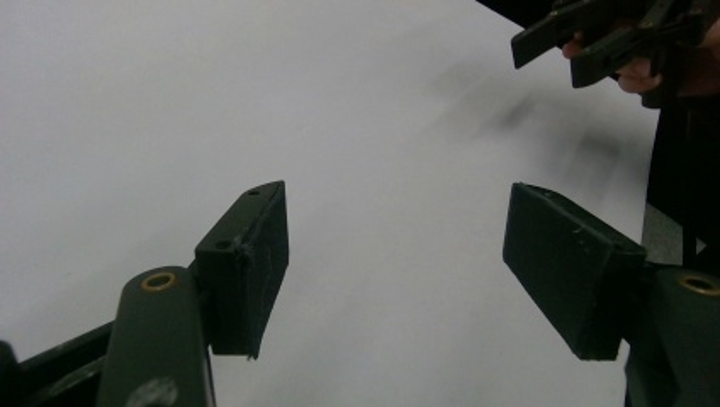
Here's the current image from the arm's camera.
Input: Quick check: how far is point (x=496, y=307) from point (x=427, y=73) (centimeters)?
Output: 22.8 centimetres
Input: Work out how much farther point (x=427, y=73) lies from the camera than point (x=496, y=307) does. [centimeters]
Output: 13.5 centimetres
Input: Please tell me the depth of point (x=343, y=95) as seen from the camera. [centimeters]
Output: 29.1 centimetres
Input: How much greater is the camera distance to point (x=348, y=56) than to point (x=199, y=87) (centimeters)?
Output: 7.8 centimetres
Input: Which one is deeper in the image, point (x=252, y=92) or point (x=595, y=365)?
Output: point (x=252, y=92)
